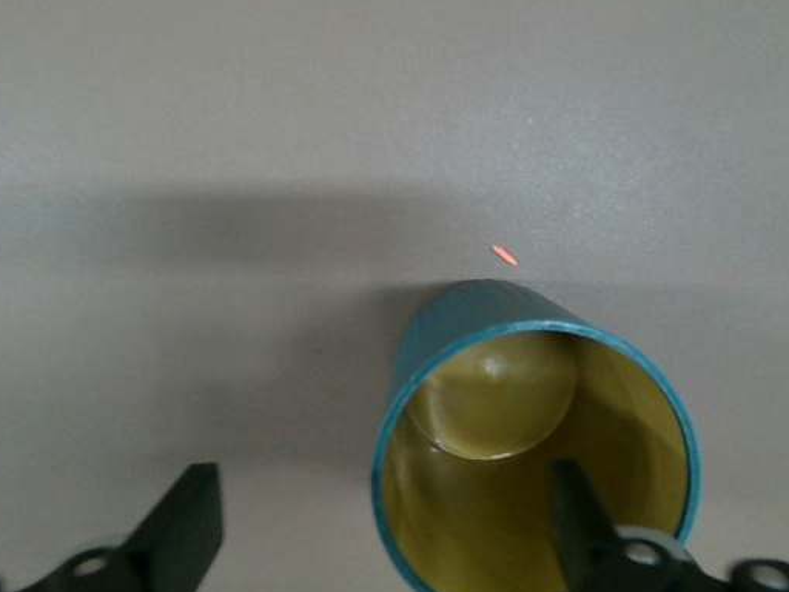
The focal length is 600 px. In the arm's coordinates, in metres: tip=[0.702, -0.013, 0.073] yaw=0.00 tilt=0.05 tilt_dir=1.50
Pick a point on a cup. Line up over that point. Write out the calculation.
Cup: pixel (501, 501)
Spot straight below the gripper: (385, 475)
Offset right in the picture ≈ 0.039 m
Offset up in the picture ≈ -0.030 m
Picture right, in the arm's axes = (cos(yaw), sin(yaw)) = (cos(0.00), sin(0.00)) = (1.000, 0.000)
Picture up, in the arm's axes = (-sin(yaw), cos(yaw)) = (0.000, 1.000)
Move = offset right · picture right + offset up · picture up = 0.039 · (1.000, 0.000) + (-0.030) · (0.000, 1.000) = (0.039, -0.030) m
Goal = tip + move = (0.702, -0.013) + (0.039, -0.030) = (0.741, -0.043) m
Distance to move = √(0.039² + (-0.030)²) = 0.049 m
Lined up before moving (within 0.02 m)? 0.049 ≥ 0.02, so no
